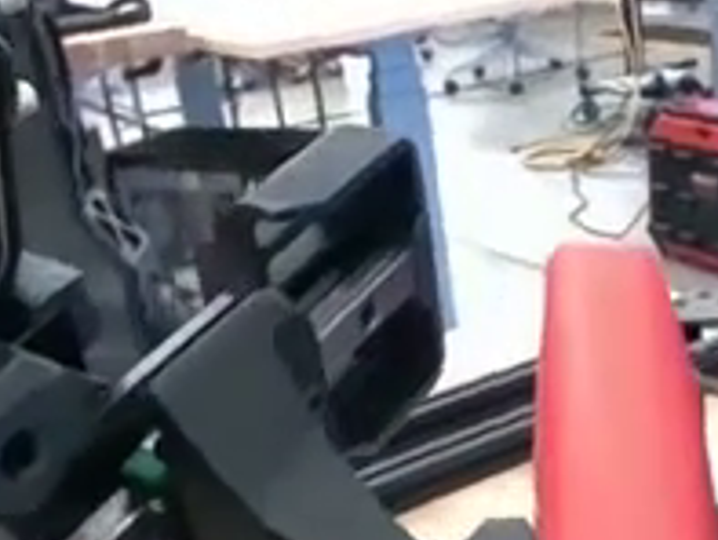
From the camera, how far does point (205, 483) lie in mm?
159

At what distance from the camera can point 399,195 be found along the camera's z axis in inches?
8.25

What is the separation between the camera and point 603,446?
9.3cm

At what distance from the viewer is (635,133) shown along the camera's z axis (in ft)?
12.627

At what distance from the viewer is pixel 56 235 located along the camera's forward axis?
0.474 metres

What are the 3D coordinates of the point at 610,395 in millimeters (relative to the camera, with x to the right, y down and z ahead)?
(21, 11, 97)

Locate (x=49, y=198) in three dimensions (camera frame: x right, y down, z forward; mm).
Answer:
(-118, -26, 474)

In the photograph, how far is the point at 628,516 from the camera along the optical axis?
0.288ft

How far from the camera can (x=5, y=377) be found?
15.8 cm

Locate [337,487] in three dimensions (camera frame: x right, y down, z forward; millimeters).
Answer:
(-3, 29, 157)

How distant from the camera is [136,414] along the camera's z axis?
0.168 metres

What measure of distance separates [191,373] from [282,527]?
2.4cm

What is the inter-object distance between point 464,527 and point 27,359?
16.39 inches

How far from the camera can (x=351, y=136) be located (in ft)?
0.676
